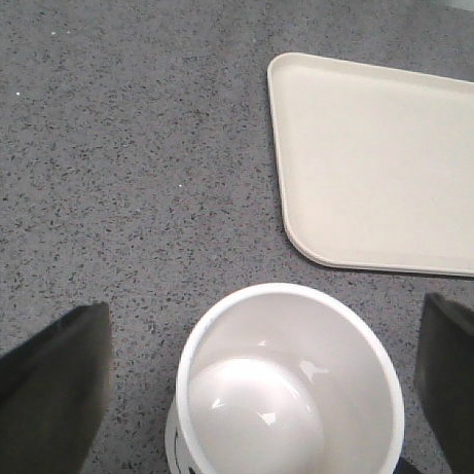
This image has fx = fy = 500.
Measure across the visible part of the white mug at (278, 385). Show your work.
True size: about 9.5 cm
Edges: (176, 385), (399, 385)
Size in pixels = 399 - 176 = 223 px
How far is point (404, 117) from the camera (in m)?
0.46
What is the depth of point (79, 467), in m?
0.09
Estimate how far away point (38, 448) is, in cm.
7.6
